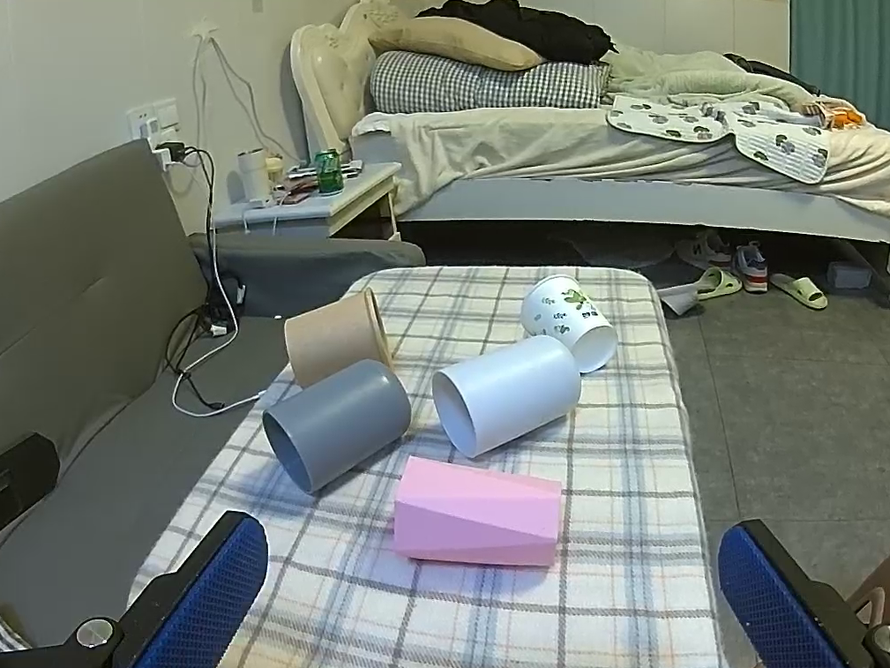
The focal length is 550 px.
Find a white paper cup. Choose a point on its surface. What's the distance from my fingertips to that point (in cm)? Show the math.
Where the fingertips would meet: pixel (498, 512), depth ≈ 12.9 cm
White paper cup: pixel (557, 308), depth ≈ 50.0 cm
Forward = object depth - fingertip depth = 50.0 - 12.9 = 37.1 cm
Right of the fingertips ≈ 5.7 cm
Down from the fingertips ≈ -8.6 cm
Distance = √(forward² + right² + down²) = √(37.1² + 5.7² + (-8.6)²) = 38.5 cm
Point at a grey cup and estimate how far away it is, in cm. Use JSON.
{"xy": [321, 431], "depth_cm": 37.0}
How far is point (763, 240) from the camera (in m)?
1.823
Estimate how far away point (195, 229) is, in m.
1.232
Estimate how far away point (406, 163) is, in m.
1.668
